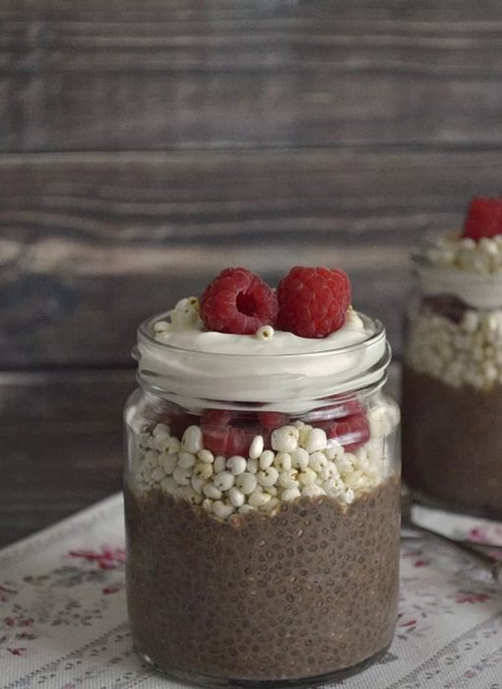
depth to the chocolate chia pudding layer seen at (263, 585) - 39.3 centimeters.
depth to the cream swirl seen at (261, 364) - 38.5 centimeters.
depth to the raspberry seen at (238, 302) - 40.3 centimeters.
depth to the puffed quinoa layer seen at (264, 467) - 38.5 centimeters.
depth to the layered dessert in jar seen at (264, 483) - 38.7 centimeters.
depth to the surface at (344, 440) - 39.5 centimeters.
